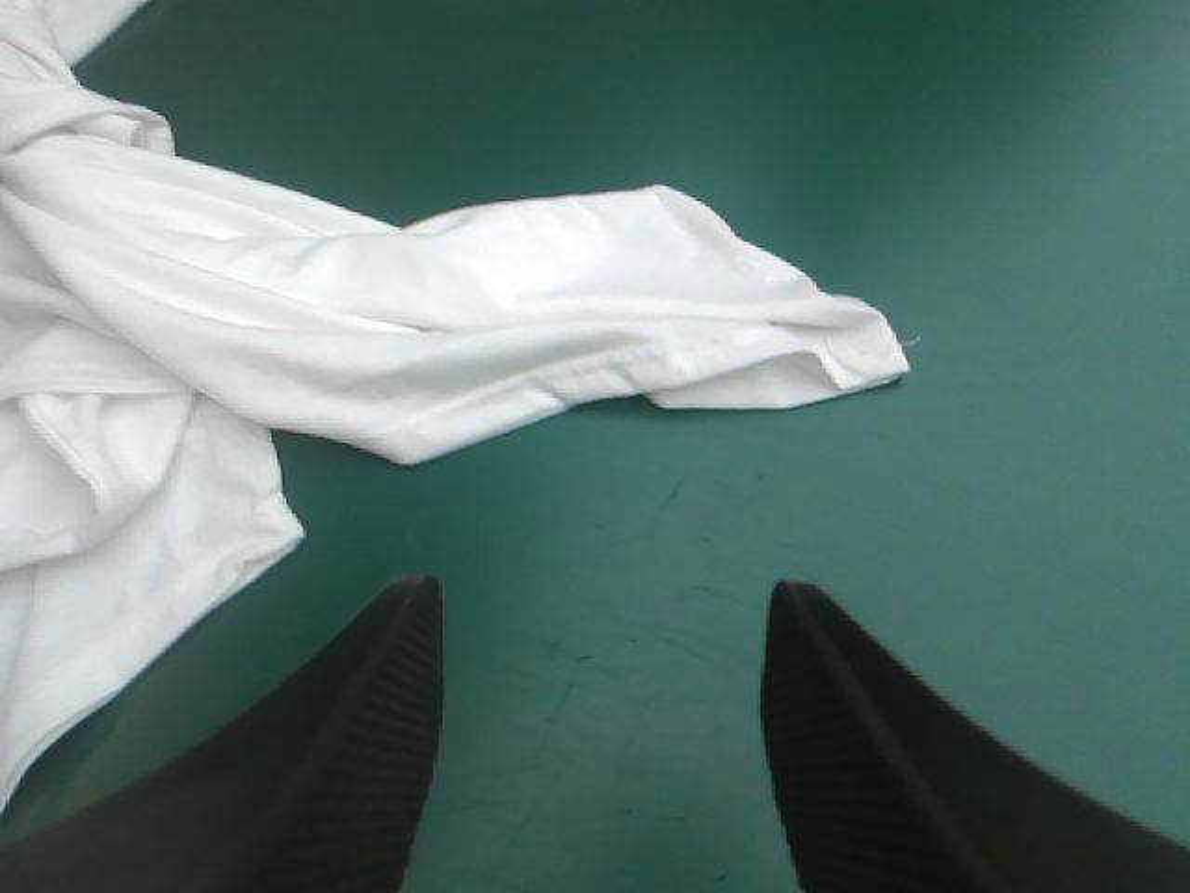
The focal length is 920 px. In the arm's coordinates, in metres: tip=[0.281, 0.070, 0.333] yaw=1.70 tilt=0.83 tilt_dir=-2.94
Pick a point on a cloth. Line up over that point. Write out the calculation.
Cloth: at (192, 307)
Spot straight below the gripper: (644, 788)
Offset right in the picture ≈ -0.220 m
Offset up in the picture ≈ 0.216 m
Picture right, in the arm's axes = (cos(yaw), sin(yaw)) = (cos(1.70), sin(1.70)) = (-0.129, 0.992)
Picture up, in the arm's axes = (-sin(yaw), cos(yaw)) = (-0.992, -0.129)
Move = offset right × picture right + offset up × picture up = -0.220 × (-0.129, 0.992) + 0.216 × (-0.992, -0.129) = (-0.186, -0.246) m
Target = tip + move = (0.281, 0.070) + (-0.186, -0.246) = (0.095, -0.176) m
Length of the move = √((-0.186)² + (-0.246)²) = 0.308 m
Lined up before moving (within 0.02 m)? 0.308 ≥ 0.02, so no
